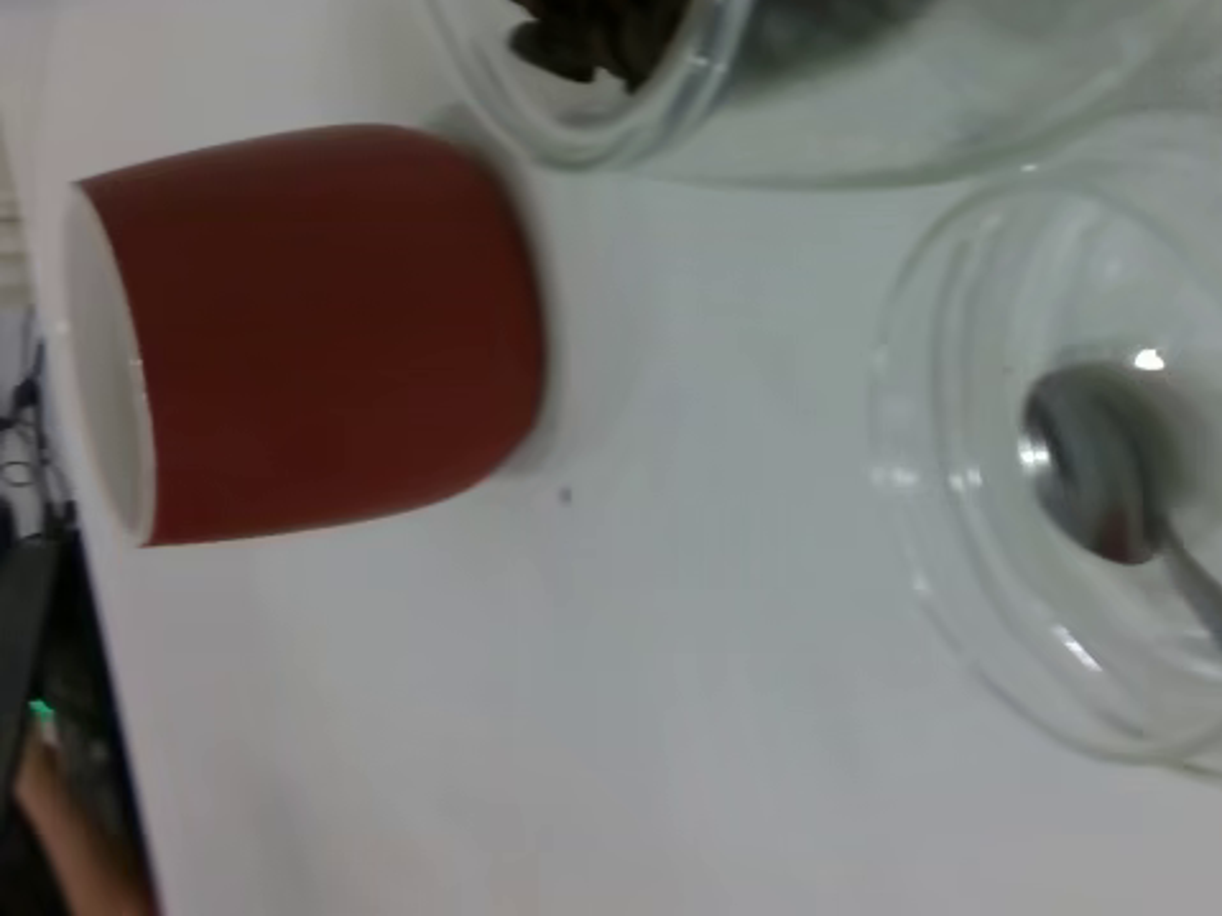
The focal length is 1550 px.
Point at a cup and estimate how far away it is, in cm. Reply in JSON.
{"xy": [309, 317], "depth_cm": 31.9}
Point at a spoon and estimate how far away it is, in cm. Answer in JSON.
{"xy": [1103, 455], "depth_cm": 21.6}
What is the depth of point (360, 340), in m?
0.325
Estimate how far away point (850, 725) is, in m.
0.291
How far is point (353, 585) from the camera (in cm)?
51.8
